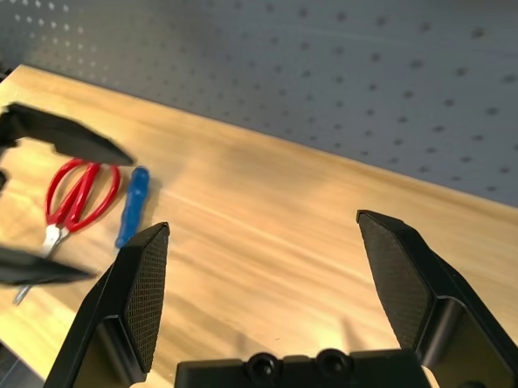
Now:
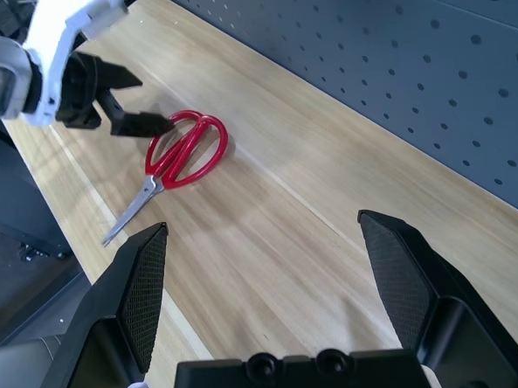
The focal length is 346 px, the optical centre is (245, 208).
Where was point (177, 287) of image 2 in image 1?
hidden
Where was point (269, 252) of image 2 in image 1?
[180, 256]
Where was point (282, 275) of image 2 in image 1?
[196, 272]
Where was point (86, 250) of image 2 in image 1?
out of view
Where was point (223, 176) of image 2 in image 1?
[123, 206]
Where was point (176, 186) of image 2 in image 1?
[80, 227]
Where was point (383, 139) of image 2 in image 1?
[252, 138]
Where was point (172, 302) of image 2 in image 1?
hidden
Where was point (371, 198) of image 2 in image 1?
[254, 186]
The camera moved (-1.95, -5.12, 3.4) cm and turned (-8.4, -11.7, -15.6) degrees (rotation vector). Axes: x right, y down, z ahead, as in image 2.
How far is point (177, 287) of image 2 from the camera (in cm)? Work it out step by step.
Match in image 1: hidden, so can't triangulate
Estimated depth ≈ 31.8 cm
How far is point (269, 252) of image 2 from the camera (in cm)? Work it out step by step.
Match in image 1: (180, 256)
Lens distortion: small
With the camera's turn undone = (180, 256) rotated by (8.4, 11.7, 15.6) degrees = (247, 196)
Parallax in y = 196 − 252 = -56 px
Pixels from centre = 196 − 208 = -12 px
Depth = (focal length × move down − pixels from centre × move ahead) ÷ parallax = (346 × (-5.12) − (-12) × 3.4) ÷ (-56) = (-1771.52 − (-40.8)) ÷ (-56) = -1730.72 ÷ (-56) = 30.9 cm
